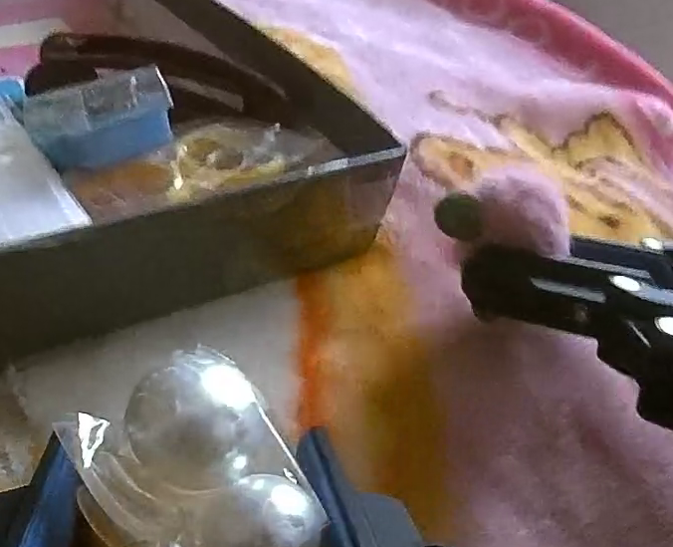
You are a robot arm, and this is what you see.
For this image, determine the depth of pixel (311, 379).
Options: 15.5 cm | 7.6 cm
=> 15.5 cm
Hey, which is nearer the camera, pixel (237, 387) or pixel (523, 496)?
Options: pixel (523, 496) | pixel (237, 387)
=> pixel (237, 387)
What's farther from the viewpoint: pixel (407, 90) or pixel (229, 232)?
Options: pixel (407, 90) | pixel (229, 232)
=> pixel (407, 90)
How far away does pixel (478, 223) sit from the point where this was shot?
Options: 16.1 cm | 73.5 cm | 34.3 cm | 7.5 cm
=> 16.1 cm
